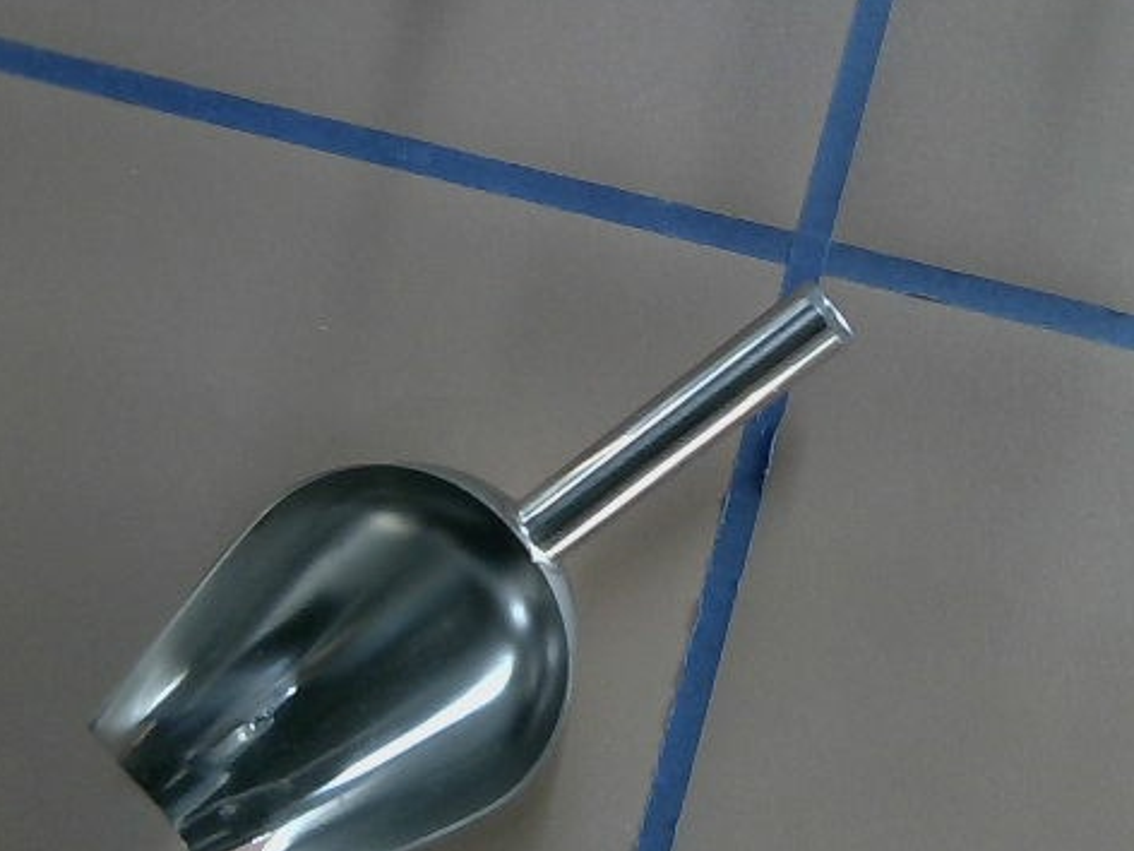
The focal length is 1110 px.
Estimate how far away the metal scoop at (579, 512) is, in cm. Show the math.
True size ≈ 22.9 cm
Edge pixels: (168, 816), (841, 320)
Size in pixels = sqrt((841 - 168)^2 + (816 - 320)^2) = 836 px
Distance from the camera = focal length * true size / size in pixels = 1110 * 22.9 / 836 = 30.4 cm
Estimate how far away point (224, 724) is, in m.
0.305
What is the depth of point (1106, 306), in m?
0.319
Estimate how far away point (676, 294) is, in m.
0.326
